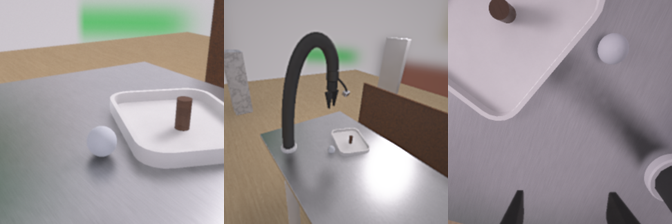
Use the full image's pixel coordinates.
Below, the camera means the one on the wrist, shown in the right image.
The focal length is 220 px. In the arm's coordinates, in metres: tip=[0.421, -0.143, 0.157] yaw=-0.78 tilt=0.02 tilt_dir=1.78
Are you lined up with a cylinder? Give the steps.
Cylinder: at (501, 10)
Where the gripper would land: (557, 94)
Offset right in the image ≈ -0.071 m
Offset up in the image ≈ 0.117 m
Image right, in the arm's axes = (cos(yaw), sin(yaw)) = (cos(-0.78), sin(-0.78)) = (0.711, -0.703)
Image up, in the arm's axes = (-sin(yaw), cos(yaw)) = (0.703, 0.711)
Move = offset right * image right + offset up * image up = -0.071 * (0.711, -0.703) + 0.117 * (0.703, 0.711) = (0.032, 0.133) m
New position = tip + move = (0.421, -0.143) + (0.032, 0.133) = (0.453, -0.010) m
Length of the move = sqrt(0.032^2 + 0.133^2) = 0.137 m
Lined up (within 0.02 m)? 0.137 >= 0.02, so no
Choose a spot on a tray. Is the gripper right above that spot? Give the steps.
Tray: at (494, 47)
Where the gripper would land: (557, 94)
Offset right in the image ≈ -0.096 m
Offset up in the image ≈ 0.072 m
Image right, in the arm's axes = (cos(yaw), sin(yaw)) = (cos(-0.78), sin(-0.78)) = (0.711, -0.703)
Image up, in the arm's axes = (-sin(yaw), cos(yaw)) = (0.703, 0.711)
Move = offset right * image right + offset up * image up = -0.096 * (0.711, -0.703) + 0.072 * (0.703, 0.711) = (-0.018, 0.119) m
New position = tip + move = (0.421, -0.143) + (-0.018, 0.119) = (0.403, -0.024) m
Length of the move = sqrt((-0.018)^2 + 0.119^2) = 0.120 m
Lined up (within 0.02 m)? 0.120 >= 0.02, so no
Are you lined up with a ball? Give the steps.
Ball: at (613, 48)
Where the gripper would land: (557, 94)
Offset right in the image ≈ 0.073 m
Offset up in the image ≈ 0.075 m
Image right, in the arm's axes = (cos(yaw), sin(yaw)) = (cos(-0.78), sin(-0.78)) = (0.711, -0.703)
Image up, in the arm's axes = (-sin(yaw), cos(yaw)) = (0.703, 0.711)
Move = offset right * image right + offset up * image up = 0.073 * (0.711, -0.703) + 0.075 * (0.703, 0.711) = (0.105, 0.002) m
New position = tip + move = (0.421, -0.143) + (0.105, 0.002) = (0.526, -0.141) m
Length of the move = sqrt(0.105^2 + 0.002^2) = 0.105 m
Lined up (within 0.02 m)? 0.105 >= 0.02, so no
